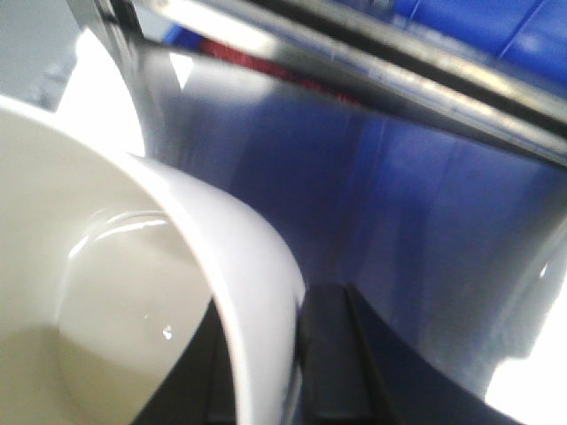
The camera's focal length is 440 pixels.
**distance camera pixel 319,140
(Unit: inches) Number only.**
18.1

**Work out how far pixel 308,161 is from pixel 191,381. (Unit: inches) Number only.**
15.0

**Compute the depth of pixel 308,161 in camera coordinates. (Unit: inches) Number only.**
17.6

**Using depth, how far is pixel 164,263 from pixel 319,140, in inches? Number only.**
12.3

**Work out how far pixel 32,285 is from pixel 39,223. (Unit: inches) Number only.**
1.0

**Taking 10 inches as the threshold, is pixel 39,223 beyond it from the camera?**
no

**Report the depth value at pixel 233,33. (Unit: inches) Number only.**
19.0

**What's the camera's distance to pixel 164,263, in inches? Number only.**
6.7

